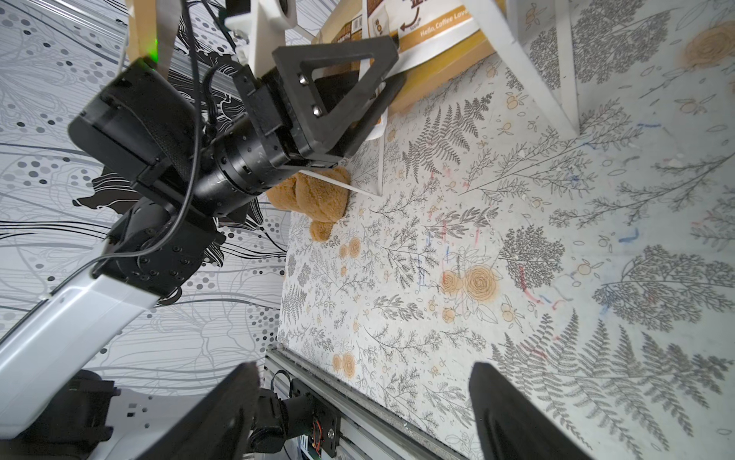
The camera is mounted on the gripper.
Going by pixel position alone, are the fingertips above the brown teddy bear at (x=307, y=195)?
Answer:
No.
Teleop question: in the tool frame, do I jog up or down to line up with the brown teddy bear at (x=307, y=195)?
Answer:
Move down.
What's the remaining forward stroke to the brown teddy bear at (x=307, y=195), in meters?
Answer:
That'd be 0.417m.
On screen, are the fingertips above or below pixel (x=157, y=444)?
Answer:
The fingertips appear above pixel (x=157, y=444) in the camera image.
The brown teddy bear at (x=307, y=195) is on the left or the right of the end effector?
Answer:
From what I can see, left.
